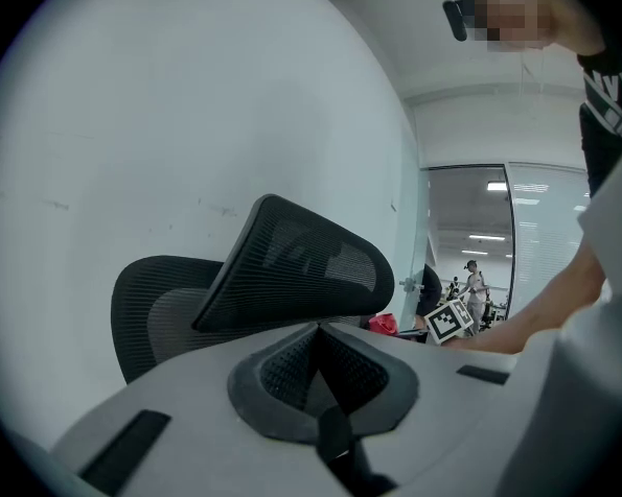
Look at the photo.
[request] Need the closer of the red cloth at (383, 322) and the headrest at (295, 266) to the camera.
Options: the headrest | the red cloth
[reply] the headrest
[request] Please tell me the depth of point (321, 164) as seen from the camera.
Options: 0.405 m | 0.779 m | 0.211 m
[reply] 0.405 m
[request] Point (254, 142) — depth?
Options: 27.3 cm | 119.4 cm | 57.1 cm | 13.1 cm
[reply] 27.3 cm
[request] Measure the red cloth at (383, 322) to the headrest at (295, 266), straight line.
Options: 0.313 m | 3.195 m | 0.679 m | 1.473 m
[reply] 0.313 m
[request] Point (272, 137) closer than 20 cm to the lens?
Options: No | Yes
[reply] No
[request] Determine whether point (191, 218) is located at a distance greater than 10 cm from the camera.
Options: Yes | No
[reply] Yes
